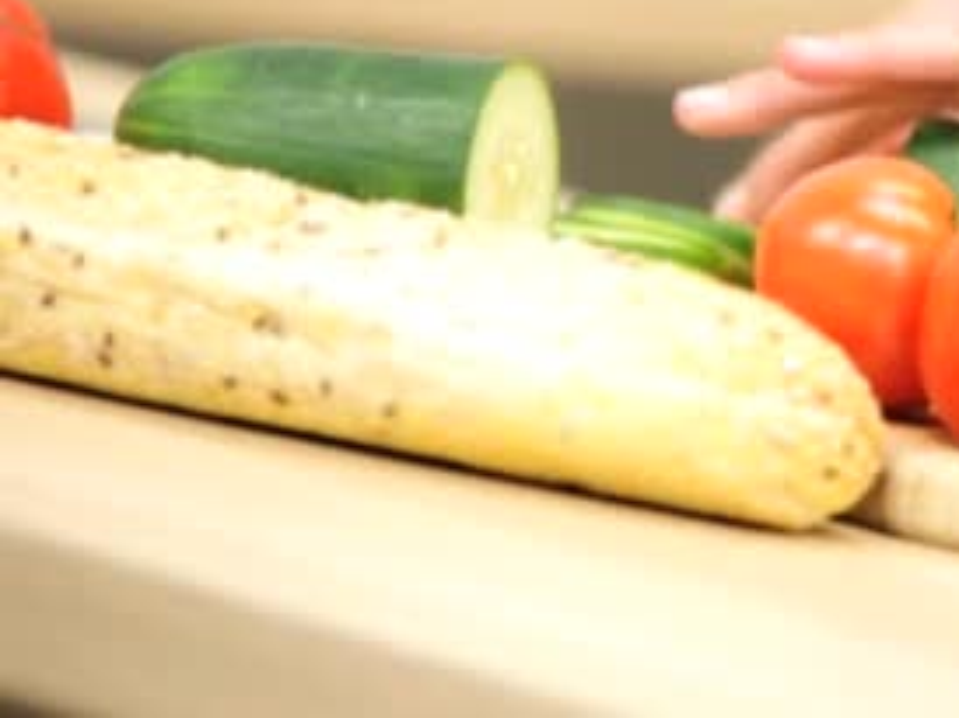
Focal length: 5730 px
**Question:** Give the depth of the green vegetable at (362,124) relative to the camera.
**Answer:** 1.35 m.

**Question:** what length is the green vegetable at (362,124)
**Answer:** 0.10 m.

